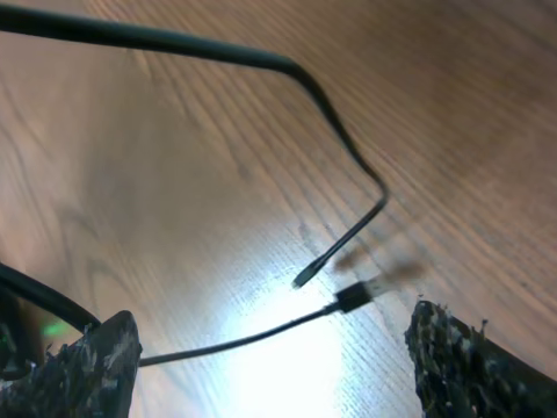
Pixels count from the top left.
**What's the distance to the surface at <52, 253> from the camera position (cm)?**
48.3 cm

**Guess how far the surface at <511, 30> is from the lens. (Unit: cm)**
23.9 cm

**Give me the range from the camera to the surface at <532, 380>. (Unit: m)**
0.062 m

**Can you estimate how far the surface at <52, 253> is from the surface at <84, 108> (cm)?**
19.4 cm

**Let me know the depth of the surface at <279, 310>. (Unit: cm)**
31.0 cm

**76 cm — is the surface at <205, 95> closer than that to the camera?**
yes

